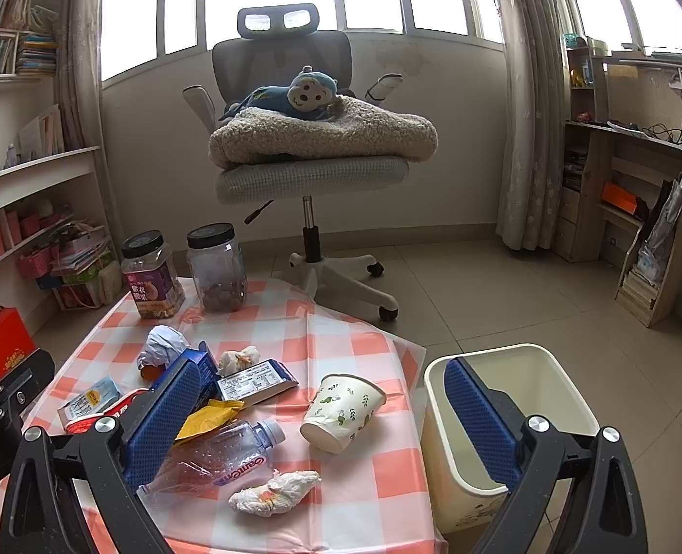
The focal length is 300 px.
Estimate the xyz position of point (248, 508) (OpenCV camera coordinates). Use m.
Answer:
(-0.082, 0.215, 0.207)

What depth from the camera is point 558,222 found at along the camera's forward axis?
4.148 ft

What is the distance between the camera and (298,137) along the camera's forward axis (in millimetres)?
594

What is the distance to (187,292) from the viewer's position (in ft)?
2.089

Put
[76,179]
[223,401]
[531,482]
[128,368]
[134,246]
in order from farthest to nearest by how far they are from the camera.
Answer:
1. [76,179]
2. [134,246]
3. [128,368]
4. [223,401]
5. [531,482]

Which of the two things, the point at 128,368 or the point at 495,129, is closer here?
the point at 128,368

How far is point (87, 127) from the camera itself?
0.925 meters

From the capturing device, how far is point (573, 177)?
1.105 metres

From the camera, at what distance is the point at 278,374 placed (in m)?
0.384

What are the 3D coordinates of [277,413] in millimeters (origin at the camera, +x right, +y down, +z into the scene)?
(-78, 172, 345)

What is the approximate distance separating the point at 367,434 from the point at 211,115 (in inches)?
35.67

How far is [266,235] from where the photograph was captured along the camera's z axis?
4.726 feet

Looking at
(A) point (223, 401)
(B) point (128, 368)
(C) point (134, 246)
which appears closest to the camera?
(A) point (223, 401)

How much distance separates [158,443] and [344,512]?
0.247m

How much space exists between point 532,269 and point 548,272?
8.4 cm

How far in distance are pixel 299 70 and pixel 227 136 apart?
60.9cm

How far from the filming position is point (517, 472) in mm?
57

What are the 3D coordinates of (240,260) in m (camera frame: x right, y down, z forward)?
(-0.197, -0.033, 0.569)

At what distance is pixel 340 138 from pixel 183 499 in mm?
687

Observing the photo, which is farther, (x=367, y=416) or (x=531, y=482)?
(x=367, y=416)

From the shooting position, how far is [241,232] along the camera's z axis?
1416 mm

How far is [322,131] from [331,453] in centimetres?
59.7

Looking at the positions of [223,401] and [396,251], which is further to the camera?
[396,251]
